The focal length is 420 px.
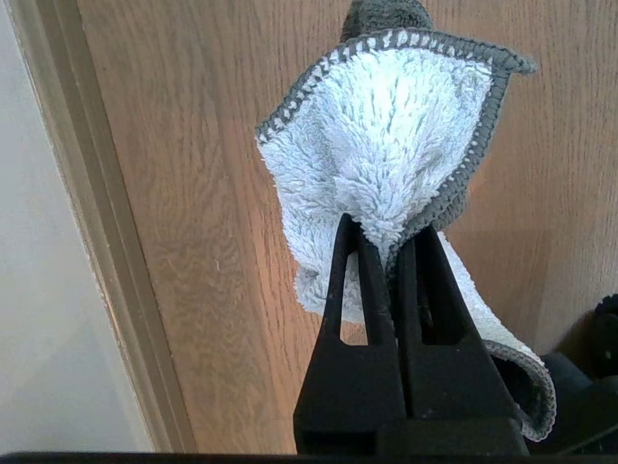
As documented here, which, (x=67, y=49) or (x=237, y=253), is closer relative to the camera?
(x=67, y=49)

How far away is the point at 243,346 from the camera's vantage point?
0.585m

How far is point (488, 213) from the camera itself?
1.585ft

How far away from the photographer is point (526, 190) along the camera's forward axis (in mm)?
468

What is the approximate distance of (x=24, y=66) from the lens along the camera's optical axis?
1.228 ft

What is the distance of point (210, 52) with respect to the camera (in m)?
0.437

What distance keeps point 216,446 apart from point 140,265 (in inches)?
13.43

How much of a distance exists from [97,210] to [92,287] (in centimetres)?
8.1

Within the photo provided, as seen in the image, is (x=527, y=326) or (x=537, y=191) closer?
(x=537, y=191)

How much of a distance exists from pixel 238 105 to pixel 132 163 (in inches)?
5.40

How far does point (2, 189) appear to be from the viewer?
0.351 meters

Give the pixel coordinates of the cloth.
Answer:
(380, 135)

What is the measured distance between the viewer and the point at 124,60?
0.443 meters

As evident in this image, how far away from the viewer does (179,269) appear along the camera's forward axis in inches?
21.22

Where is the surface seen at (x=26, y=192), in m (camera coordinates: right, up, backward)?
(-0.236, 0.033, -0.374)

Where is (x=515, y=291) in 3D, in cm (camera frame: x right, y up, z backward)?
(27.0, -7.8, -52.1)

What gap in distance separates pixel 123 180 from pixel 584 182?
529mm
